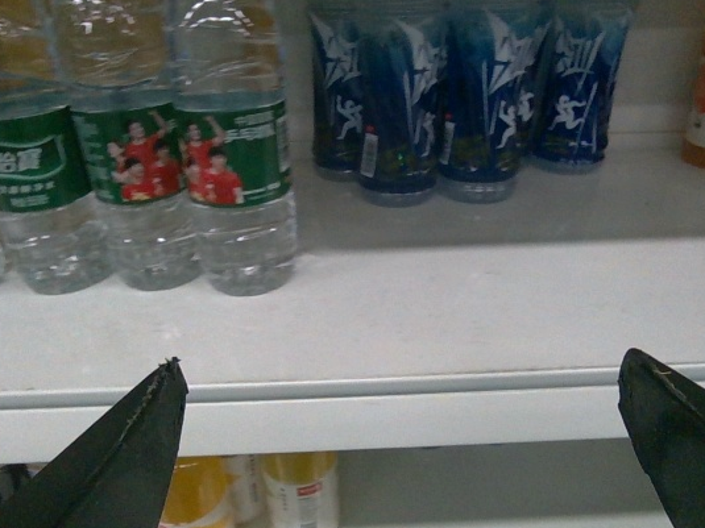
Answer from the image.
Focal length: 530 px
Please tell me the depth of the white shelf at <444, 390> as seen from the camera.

approx. 27.4 cm

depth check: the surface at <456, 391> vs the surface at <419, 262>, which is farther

the surface at <419, 262>

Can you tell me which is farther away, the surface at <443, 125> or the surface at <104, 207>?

the surface at <443, 125>

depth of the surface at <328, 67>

approx. 45.7 cm

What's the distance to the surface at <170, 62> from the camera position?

approx. 27.7 cm

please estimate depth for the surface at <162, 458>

approx. 8.9 cm

